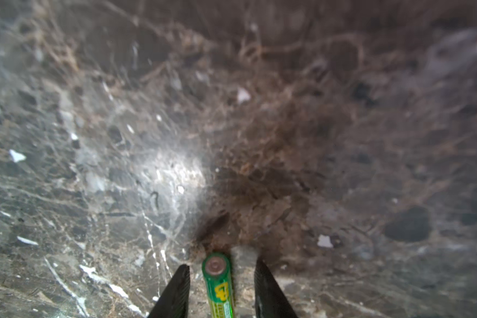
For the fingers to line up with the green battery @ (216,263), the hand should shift 0.1 inches to the left.
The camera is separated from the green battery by 3.6 inches.
